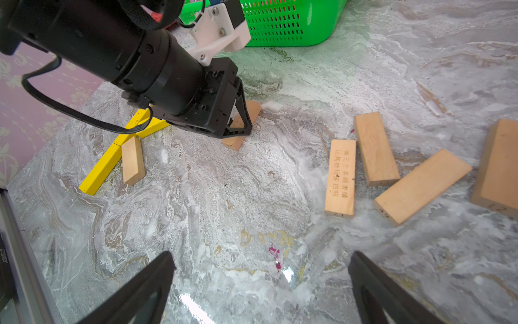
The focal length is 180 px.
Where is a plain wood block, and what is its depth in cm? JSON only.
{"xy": [443, 169], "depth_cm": 15.5}
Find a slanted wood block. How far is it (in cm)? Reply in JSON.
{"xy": [342, 157], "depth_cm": 19.0}
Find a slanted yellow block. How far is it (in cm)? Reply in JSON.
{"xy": [90, 185], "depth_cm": 31.6}
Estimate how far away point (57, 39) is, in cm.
10.2
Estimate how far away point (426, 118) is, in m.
0.193
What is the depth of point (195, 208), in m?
0.237
